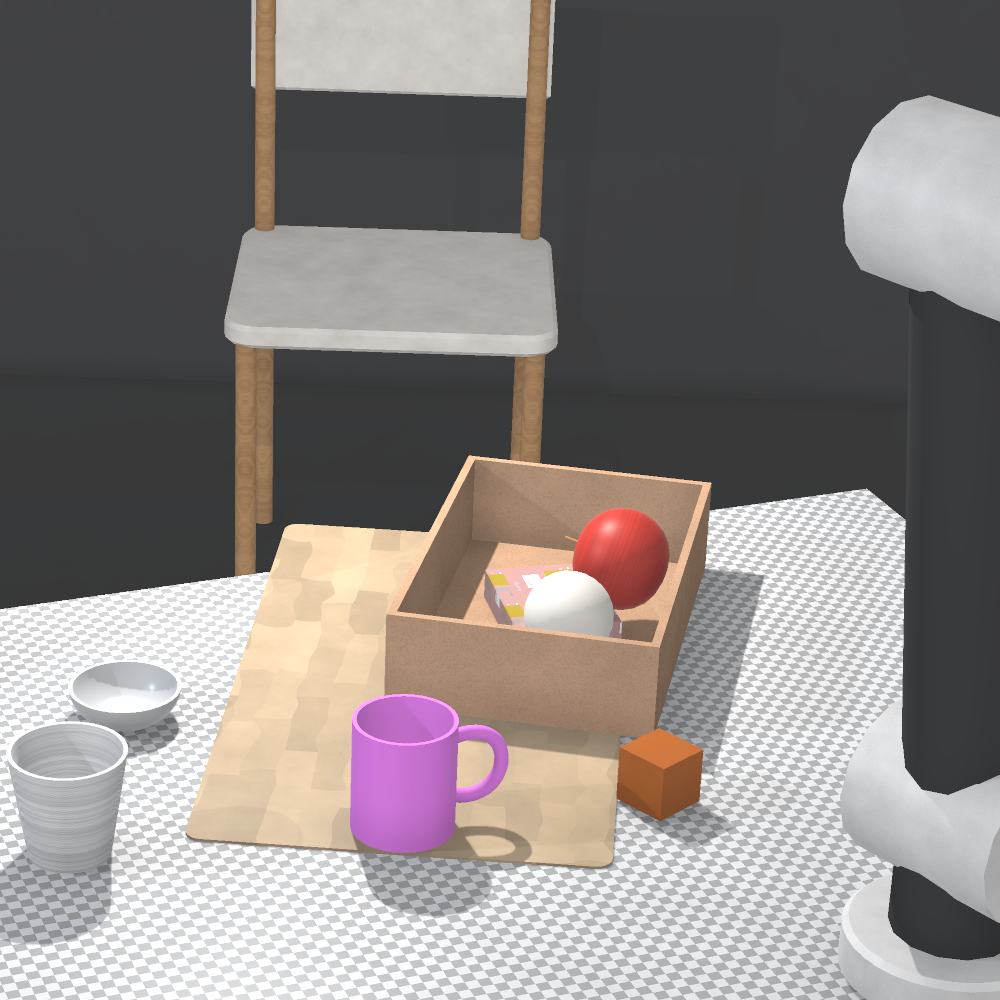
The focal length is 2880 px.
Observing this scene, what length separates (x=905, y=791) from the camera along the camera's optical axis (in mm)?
1745

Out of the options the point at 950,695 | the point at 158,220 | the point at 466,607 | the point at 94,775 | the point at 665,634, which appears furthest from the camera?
the point at 158,220

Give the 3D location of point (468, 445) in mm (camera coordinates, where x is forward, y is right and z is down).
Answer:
(4592, -50, -87)

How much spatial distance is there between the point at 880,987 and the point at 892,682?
44.5 cm

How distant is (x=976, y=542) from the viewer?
163.9cm

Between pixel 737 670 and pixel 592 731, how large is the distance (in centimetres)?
15.7

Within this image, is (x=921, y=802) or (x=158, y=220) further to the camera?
(x=158, y=220)

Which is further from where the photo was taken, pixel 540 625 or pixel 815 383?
pixel 815 383

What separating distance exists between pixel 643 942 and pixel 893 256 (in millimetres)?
509

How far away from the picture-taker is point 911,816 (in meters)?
1.742

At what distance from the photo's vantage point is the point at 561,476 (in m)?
2.337

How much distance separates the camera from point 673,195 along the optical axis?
15.333 feet

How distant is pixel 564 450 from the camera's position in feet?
15.056

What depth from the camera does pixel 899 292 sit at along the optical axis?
474.6 centimetres

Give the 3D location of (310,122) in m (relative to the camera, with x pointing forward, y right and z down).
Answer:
(4.616, -0.304, -0.606)

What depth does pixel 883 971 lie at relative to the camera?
1.768 meters

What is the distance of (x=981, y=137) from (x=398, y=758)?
1.972ft
